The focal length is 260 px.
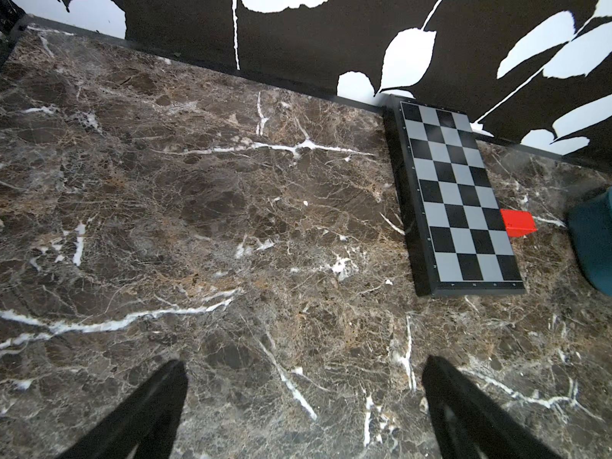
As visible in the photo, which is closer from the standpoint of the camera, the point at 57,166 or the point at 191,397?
the point at 191,397

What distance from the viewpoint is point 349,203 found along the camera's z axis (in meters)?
0.34

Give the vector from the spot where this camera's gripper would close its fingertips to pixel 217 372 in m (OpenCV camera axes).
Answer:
(-0.079, 0.074, 0.141)

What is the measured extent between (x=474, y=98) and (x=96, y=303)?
22.84 inches

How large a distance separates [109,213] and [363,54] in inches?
14.89

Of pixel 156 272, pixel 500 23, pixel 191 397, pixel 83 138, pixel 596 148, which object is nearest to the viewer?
pixel 191 397

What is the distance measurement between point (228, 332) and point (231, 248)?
0.08 meters

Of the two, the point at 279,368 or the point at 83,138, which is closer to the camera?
the point at 279,368

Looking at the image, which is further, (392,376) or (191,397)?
(392,376)

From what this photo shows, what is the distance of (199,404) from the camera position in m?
0.23

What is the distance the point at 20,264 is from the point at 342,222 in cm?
31.8

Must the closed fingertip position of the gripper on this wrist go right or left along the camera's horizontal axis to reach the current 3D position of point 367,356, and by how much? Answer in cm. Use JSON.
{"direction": "right", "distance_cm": 6.7}

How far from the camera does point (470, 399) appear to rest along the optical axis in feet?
0.24

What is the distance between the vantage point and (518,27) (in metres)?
0.34

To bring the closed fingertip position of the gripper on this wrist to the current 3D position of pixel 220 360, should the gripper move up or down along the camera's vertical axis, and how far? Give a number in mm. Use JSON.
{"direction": "down", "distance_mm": 65}

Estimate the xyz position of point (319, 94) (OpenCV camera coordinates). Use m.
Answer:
(0.020, -0.198, 0.399)

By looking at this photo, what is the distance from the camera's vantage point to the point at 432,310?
1.048 ft

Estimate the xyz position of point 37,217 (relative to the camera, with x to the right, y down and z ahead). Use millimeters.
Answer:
(-253, -10, 237)

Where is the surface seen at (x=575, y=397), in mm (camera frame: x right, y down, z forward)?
(339, 197, 334)

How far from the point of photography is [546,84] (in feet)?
1.34

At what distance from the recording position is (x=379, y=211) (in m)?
0.35

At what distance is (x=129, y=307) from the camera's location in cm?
23.5

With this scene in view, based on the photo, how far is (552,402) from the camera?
32.2cm

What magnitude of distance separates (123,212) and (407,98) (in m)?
0.41

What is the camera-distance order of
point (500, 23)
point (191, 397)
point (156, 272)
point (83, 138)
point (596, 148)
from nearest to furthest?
point (191, 397) < point (156, 272) < point (83, 138) < point (500, 23) < point (596, 148)

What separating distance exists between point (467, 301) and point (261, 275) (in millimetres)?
266

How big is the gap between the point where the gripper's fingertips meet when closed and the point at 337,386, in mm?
195
